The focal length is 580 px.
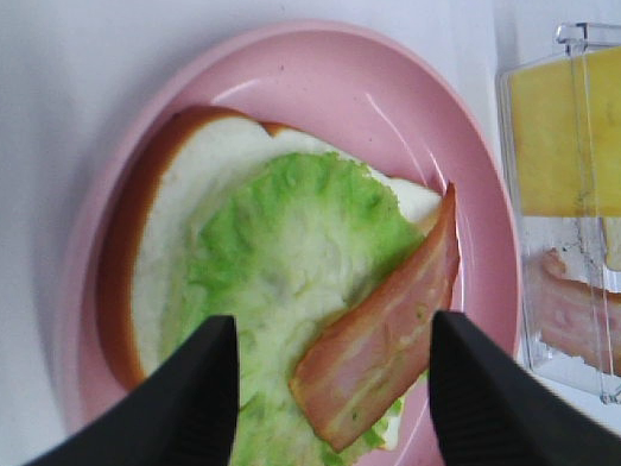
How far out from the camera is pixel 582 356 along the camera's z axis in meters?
0.315

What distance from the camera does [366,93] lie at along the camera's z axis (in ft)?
0.773

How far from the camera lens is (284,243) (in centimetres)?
19.3

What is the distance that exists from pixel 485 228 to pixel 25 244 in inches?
7.62

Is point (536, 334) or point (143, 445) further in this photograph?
point (536, 334)

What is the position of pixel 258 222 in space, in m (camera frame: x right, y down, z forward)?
(-0.016, -0.003, 0.184)

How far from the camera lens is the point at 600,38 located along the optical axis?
288mm

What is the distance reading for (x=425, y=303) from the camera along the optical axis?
23.0cm

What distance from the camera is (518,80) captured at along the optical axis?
0.312 metres

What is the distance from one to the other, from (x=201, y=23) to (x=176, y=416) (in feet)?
0.513

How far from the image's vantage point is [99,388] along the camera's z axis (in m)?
0.170

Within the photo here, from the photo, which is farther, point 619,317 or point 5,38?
point 619,317

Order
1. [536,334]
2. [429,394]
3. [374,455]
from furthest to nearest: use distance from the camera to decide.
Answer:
1. [536,334]
2. [374,455]
3. [429,394]

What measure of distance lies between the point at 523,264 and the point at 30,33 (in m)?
0.273

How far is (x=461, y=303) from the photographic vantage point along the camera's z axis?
11.21 inches

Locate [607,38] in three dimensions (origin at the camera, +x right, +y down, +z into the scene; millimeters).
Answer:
(150, -98, 289)

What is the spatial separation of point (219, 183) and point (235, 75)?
40 mm

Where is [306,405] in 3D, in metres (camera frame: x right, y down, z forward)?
(-0.001, 0.058, 0.203)

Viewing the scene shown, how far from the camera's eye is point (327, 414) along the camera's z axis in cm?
20.9

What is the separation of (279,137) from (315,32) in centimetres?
3.8

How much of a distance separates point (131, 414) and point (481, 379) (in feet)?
0.168

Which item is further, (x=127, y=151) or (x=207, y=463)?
(x=127, y=151)

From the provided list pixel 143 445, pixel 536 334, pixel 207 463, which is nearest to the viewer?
pixel 143 445
